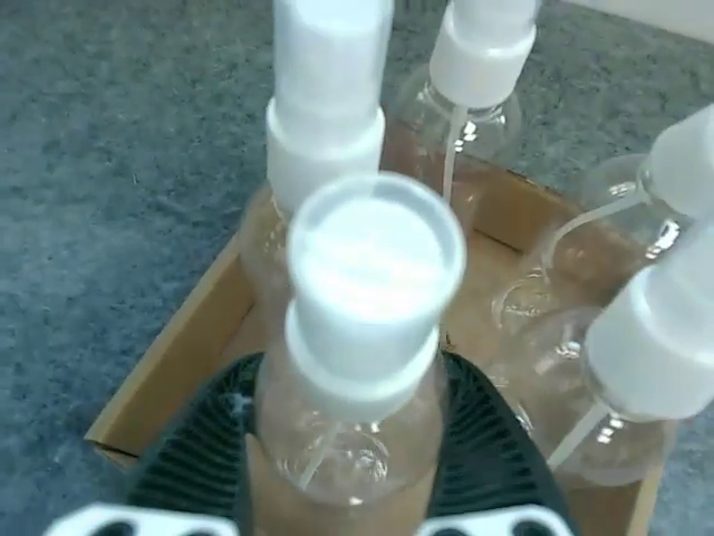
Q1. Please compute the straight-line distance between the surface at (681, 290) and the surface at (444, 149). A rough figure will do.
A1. roughly 8 centimetres

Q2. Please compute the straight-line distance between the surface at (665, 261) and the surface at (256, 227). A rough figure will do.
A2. roughly 9 centimetres

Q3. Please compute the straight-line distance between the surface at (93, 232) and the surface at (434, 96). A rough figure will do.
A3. roughly 16 centimetres

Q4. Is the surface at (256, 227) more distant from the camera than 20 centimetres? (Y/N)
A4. N

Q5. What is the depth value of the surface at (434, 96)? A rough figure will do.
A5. roughly 13 centimetres

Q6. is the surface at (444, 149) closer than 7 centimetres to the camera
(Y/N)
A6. N

